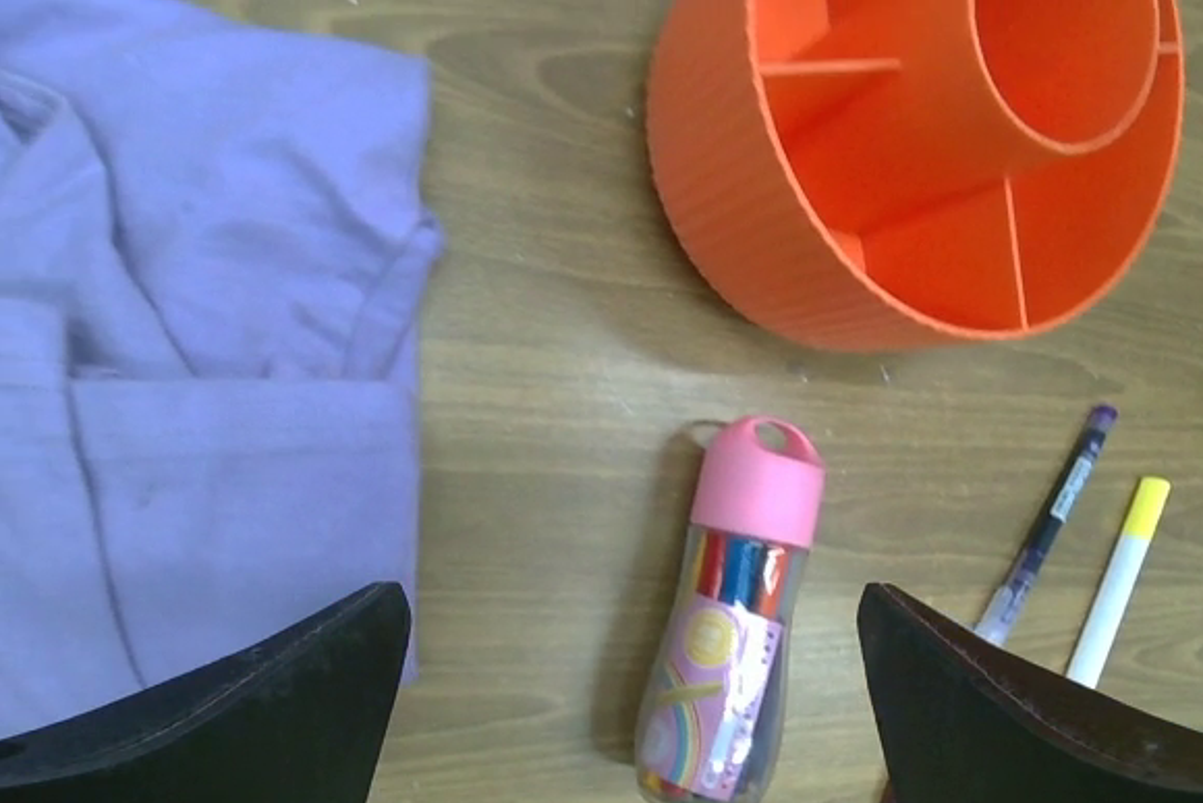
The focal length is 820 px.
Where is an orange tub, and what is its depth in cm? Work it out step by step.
Location: (897, 169)
Endpoints: (654, 171), (1172, 171)
Size in pixels = 1172 - 654 = 518 px
Physical size ≈ 15.8 cm
Distance = focal length · physical size / size in pixels = 820 · 15.8 / 518 = 25.0 cm
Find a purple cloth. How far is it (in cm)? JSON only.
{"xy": [218, 235], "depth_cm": 20.7}
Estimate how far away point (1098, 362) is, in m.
0.37
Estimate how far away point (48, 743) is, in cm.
7.7
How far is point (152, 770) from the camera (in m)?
0.08
